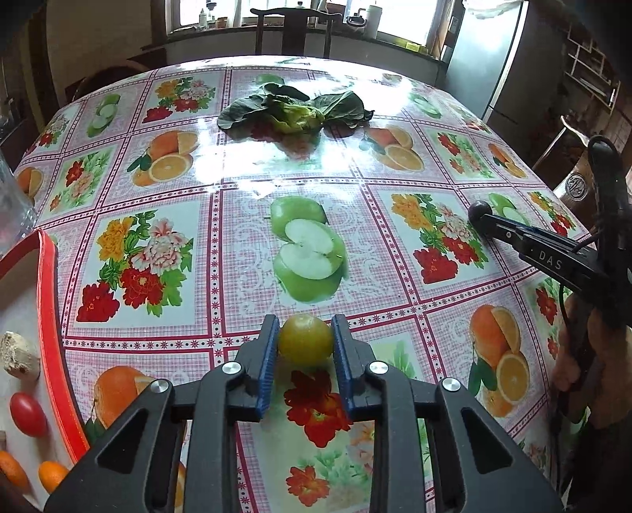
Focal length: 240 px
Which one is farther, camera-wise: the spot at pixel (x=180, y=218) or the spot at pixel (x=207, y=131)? The spot at pixel (x=207, y=131)
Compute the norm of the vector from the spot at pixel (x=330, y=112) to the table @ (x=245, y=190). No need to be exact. Approximately 6 inches
